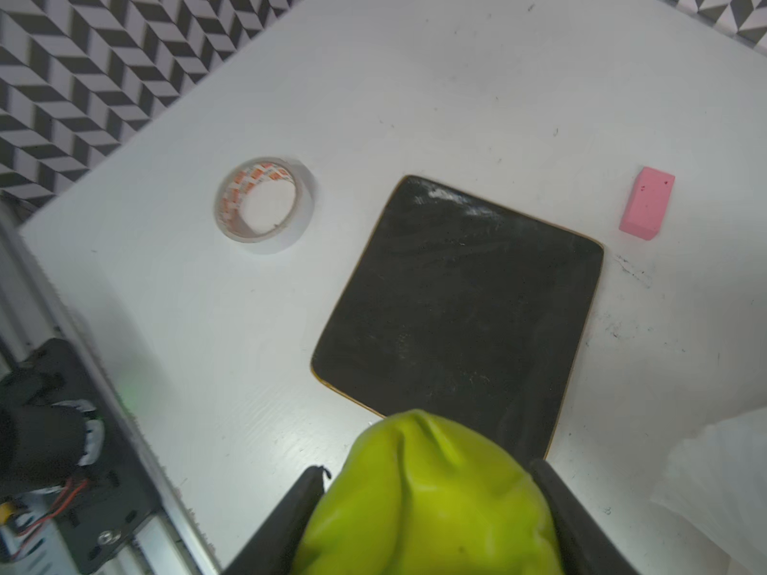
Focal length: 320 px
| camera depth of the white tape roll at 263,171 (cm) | 33.9 |
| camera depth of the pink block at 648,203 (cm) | 29.3 |
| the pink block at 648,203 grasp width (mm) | 33 |
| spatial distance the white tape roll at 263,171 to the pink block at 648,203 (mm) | 375 |
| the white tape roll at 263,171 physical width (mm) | 101 |
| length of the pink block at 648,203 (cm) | 6.4 |
